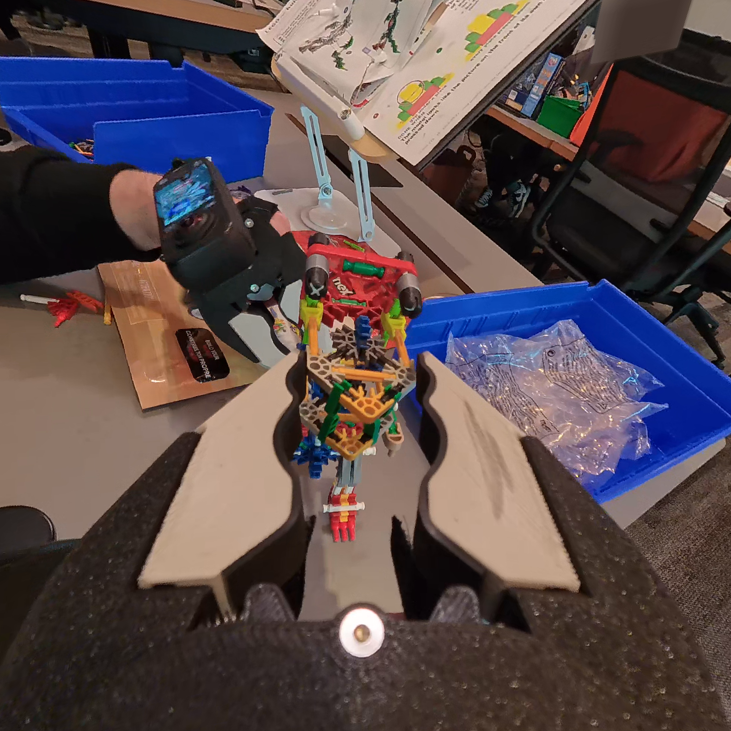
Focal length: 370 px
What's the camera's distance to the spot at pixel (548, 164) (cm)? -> ~195.8 centimeters.
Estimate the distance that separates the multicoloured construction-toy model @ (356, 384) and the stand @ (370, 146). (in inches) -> ~14.7 inches.
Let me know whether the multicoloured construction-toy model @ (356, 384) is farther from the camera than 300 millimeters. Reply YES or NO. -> NO.
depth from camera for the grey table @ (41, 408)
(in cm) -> ~30.1 centimeters.
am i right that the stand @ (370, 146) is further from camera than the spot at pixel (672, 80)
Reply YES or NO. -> NO.
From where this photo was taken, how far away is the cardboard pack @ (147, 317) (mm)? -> ~371 millimeters.
